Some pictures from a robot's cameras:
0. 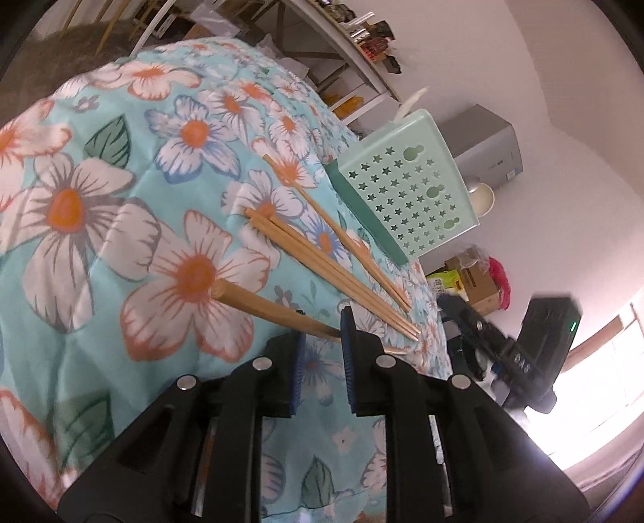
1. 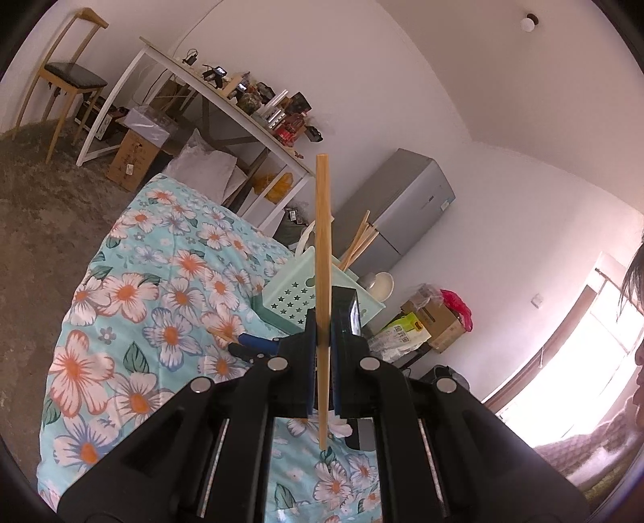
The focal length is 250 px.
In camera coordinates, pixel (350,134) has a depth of 231.9 centimeters.
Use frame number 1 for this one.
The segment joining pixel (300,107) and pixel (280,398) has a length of 211.8 centimeters.
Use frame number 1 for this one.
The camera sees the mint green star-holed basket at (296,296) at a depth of 37.5 centimeters.
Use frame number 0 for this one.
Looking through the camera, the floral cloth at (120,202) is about 6.8 centimeters away.
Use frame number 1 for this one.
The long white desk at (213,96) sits 84.3 centimeters from the camera.
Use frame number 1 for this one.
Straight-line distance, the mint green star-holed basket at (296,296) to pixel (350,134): 236.4 centimeters.
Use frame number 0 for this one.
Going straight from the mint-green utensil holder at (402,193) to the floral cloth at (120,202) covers 27.7 centimeters.
